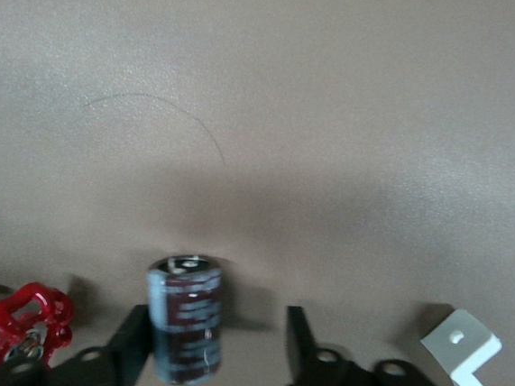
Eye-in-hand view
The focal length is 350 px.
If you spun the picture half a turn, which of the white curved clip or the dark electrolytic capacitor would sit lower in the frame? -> the dark electrolytic capacitor
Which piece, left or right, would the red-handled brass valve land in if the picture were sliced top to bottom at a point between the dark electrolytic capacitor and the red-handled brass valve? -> left
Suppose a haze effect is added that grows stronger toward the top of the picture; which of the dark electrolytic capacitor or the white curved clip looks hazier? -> the dark electrolytic capacitor
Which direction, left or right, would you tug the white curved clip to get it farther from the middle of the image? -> right
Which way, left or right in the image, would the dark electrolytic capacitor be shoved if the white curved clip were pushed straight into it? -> left
